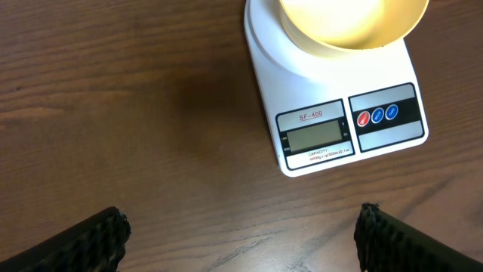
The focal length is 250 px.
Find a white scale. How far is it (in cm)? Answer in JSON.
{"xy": [343, 103], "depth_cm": 23.5}
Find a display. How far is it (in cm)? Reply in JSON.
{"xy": [321, 134], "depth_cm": 23.4}
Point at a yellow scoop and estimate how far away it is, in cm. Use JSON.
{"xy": [343, 25], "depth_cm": 22.1}
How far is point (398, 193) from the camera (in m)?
0.25
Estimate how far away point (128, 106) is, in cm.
25.3
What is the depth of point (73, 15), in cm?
26.4
